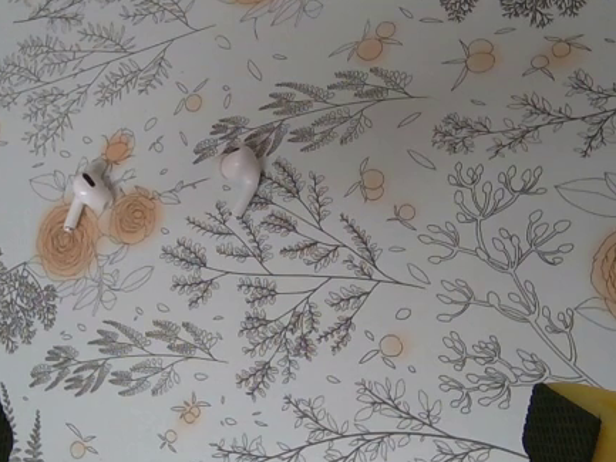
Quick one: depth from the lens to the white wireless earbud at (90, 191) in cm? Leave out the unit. 27.7
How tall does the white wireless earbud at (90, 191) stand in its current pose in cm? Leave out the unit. 1.5
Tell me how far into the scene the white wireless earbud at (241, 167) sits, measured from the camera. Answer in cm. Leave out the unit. 24.9
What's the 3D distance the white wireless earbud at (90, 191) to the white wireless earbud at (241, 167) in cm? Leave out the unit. 8.2
